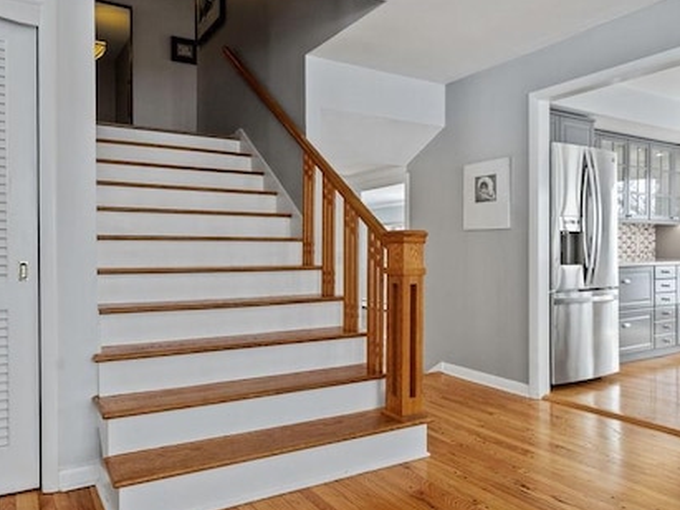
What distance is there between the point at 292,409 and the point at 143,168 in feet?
6.85

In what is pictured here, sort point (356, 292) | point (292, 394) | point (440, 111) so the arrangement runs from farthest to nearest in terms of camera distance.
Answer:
1. point (440, 111)
2. point (356, 292)
3. point (292, 394)

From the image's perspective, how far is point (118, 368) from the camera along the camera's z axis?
2.37 metres

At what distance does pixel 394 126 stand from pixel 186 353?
2.74m

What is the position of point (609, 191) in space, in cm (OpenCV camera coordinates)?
(221, -53, 455)

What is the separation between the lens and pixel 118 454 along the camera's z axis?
6.95 ft

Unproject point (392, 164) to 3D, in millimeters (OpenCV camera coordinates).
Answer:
(486, -853, 5029)

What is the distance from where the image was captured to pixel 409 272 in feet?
8.85

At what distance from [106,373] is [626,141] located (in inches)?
209

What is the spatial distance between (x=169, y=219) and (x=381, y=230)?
56.0 inches

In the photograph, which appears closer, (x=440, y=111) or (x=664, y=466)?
(x=664, y=466)

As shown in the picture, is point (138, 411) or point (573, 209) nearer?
point (138, 411)

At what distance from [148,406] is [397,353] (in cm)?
124

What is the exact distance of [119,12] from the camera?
249 inches

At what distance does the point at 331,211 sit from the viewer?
137 inches

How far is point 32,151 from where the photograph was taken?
224cm

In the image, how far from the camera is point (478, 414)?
3.49 meters

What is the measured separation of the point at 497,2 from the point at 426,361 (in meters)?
2.98

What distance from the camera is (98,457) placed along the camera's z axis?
2331mm

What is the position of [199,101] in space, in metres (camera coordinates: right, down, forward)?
(-1.75, -1.89, 6.36)

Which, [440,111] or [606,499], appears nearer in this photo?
[606,499]

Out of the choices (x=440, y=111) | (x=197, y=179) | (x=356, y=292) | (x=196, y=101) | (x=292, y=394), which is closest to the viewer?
(x=292, y=394)

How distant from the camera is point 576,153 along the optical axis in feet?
13.9
